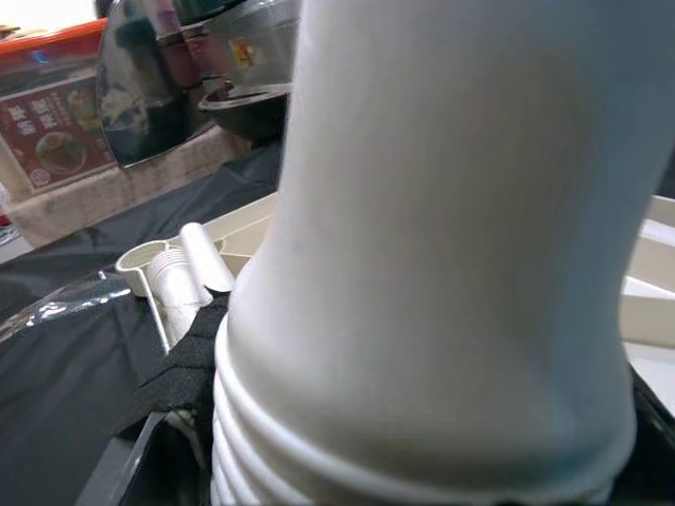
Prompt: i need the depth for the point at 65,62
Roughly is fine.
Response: 0.89m or so.

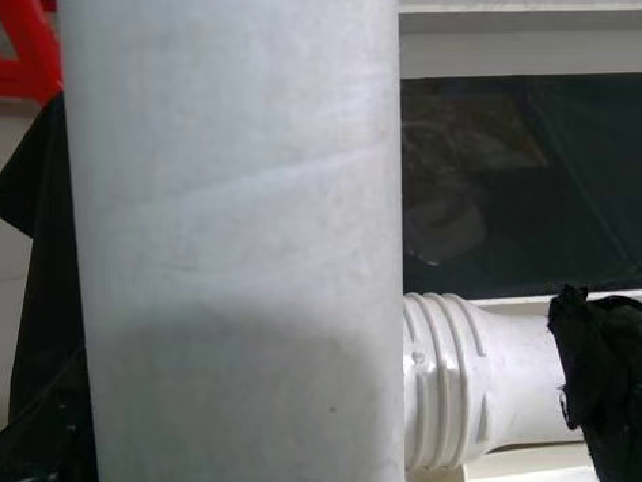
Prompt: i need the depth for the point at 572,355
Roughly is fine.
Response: 0.09m or so.

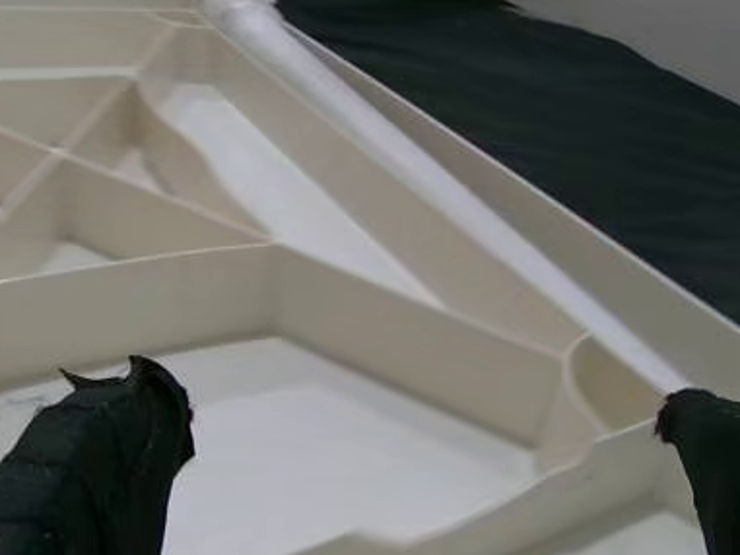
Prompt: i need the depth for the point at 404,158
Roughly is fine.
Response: 0.33m or so.

